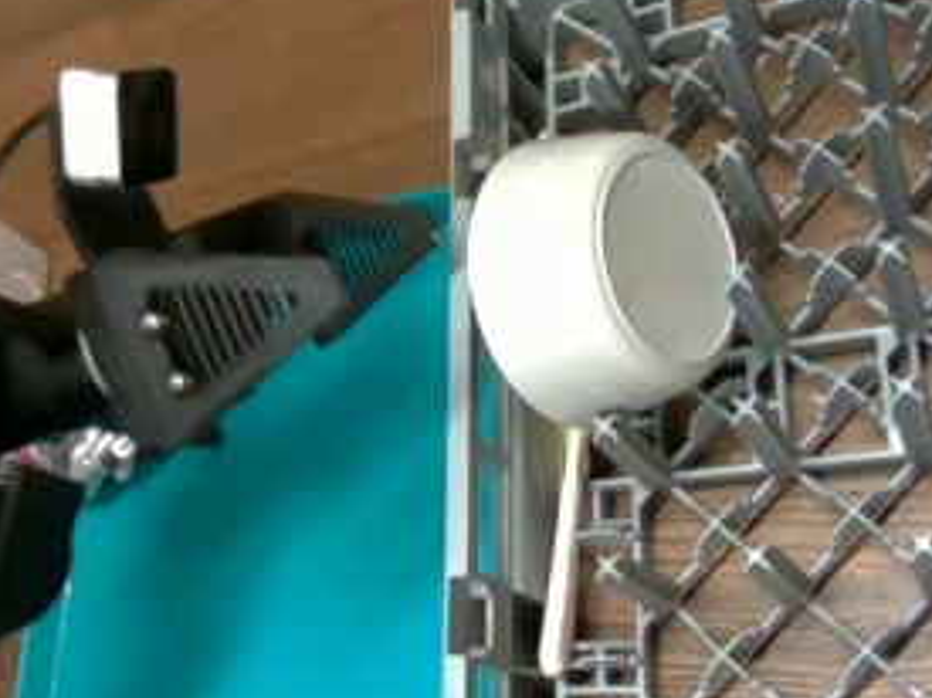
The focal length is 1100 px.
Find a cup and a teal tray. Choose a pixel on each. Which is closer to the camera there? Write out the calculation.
Cup: at (598, 232), depth ≈ 39.2 cm
Teal tray: at (232, 672), depth ≈ 57.6 cm
Depths: 39.2 < 57.6
Answer: cup
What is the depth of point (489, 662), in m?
0.421
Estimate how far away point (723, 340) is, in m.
0.421
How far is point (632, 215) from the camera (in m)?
0.402
